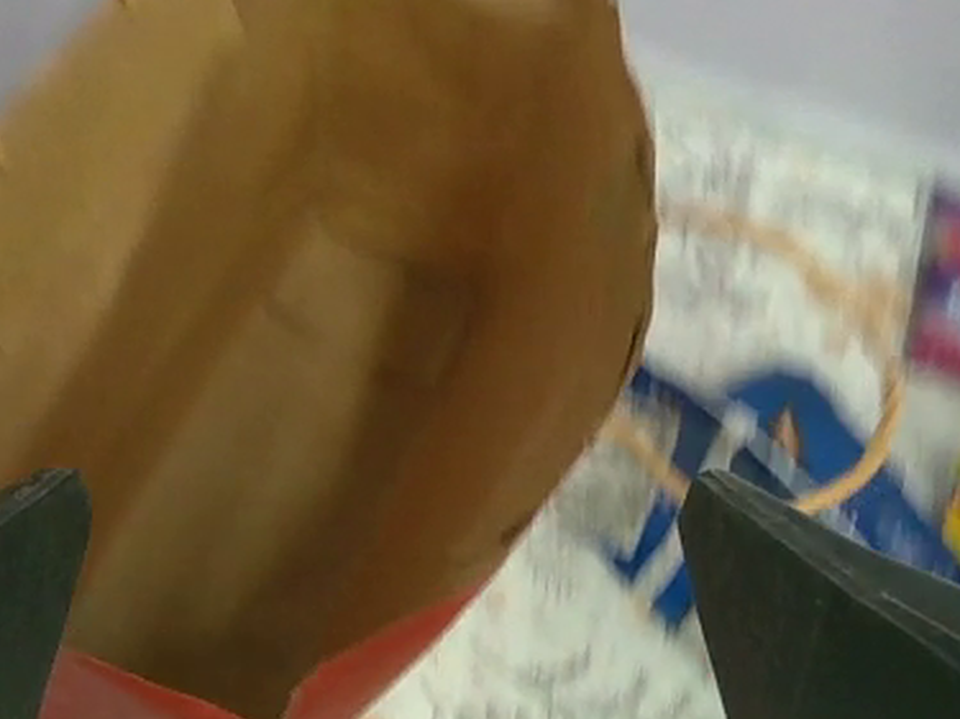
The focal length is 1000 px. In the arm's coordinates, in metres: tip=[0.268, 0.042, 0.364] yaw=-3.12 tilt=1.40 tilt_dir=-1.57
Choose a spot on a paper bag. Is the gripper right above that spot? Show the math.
Paper bag: pixel (288, 267)
Where the gripper would land: (303, 697)
Gap right in the picture ≈ -0.009 m
Gap up in the picture ≈ 0.274 m
Picture right, in the arm's axes = (cos(yaw), sin(yaw)) = (cos(-3.12), sin(-3.12)) = (-1.000, -0.022)
Picture up, in the arm's axes = (-sin(yaw), cos(yaw)) = (0.022, -1.000)
Move = gap right * picture right + gap up * picture up = -0.009 * (-1.000, -0.022) + 0.274 * (0.022, -1.000) = (0.015, -0.274) m
Target = tip + move = (0.268, 0.042) + (0.015, -0.274) = (0.283, -0.232) m
Distance to move = sqrt(0.015^2 + (-0.274)^2) = 0.274 m
Lined up (within 0.02 m)? 0.274 >= 0.02, so no
